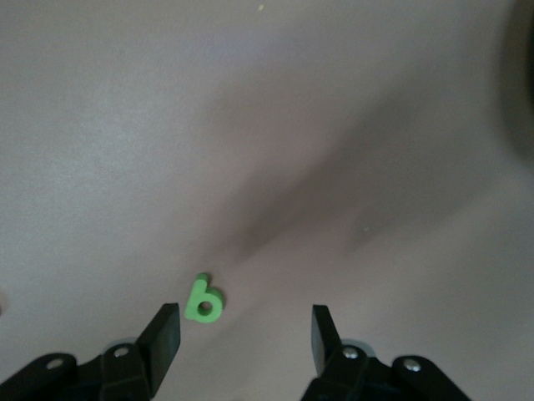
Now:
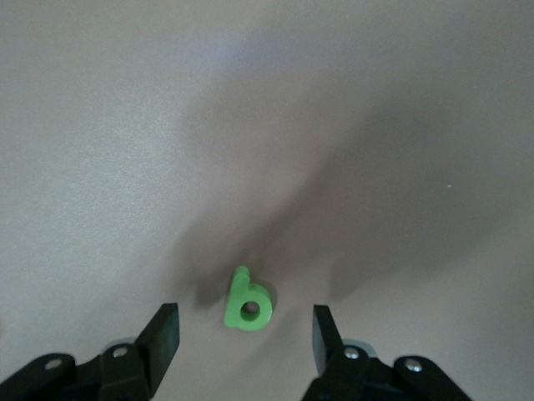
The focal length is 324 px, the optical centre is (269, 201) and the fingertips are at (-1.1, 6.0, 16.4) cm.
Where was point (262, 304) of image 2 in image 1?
[215, 304]
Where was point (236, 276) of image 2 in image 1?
[196, 281]
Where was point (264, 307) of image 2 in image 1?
[216, 306]
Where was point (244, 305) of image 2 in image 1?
[201, 304]
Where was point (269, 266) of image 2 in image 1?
[224, 274]
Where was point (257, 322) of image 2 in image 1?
[210, 317]
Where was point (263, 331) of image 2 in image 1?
[214, 324]
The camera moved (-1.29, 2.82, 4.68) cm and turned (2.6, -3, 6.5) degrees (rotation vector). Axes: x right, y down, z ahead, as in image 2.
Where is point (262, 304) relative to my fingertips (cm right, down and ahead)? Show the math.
In image 1: (215, 304)
Lens distortion: small
With the camera's turn undone = (215, 304) rotated by (-2.6, 3, -6.5) degrees = (244, 324)
Disparity in y = 324 - 304 = 20 px
Pixels from centre = 324 - 201 = 123 px
Depth = (focal length * move down - pixels from centre * move ahead) / disparity = (324 * 2.82 - 123 * 4.68) / 20 = (913.68 - 575.64) / 20 = 338.04 / 20 = 16.9 cm
Right of the camera = (x - centre x) * depth / focal length = (262 - 269) * 16.9 / 324 = -0.4 cm
Down from the camera = (y - centre y) * depth / focal length = (304 - 201) * 16.9 / 324 = 5.4 cm
From the fingertips = (right, down, depth) - fingertips = (-0.4, 5.4, 16.9) - (-1.1, 6.0, 16.4) = (0.7, -0.6, 0.5) cm
Between the fingers? maybe
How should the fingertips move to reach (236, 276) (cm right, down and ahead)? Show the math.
In image 1: (196, 281)
Lens distortion: small
With the camera's turn undone = (196, 281) rotated by (-2.6, 3, -6.5) degrees = (223, 303)
Disparity in y = 303 - 276 = 27 px
Pixels from centre = 303 - 201 = 102 px
Depth = (focal length * move down - pixels from centre * move ahead) / disparity = (324 * 2.82 - 102 * 4.68) / 27 = (913.68 - 477.36) / 27 = 436.32 / 27 = 16.2 cm
Right of the camera = (x - centre x) * depth / focal length = (236 - 269) * 16.2 / 324 = -1.7 cm
Down from the camera = (y - centre y) * depth / focal length = (276 - 201) * 16.2 / 324 = 3.8 cm
From the fingertips = (right, down, depth) - fingertips = (-1.7, 3.8, 16.2) - (-1.1, 6.0, 16.4) = (-0.6, -2.2, -0.2) cm
Between the fingers? no
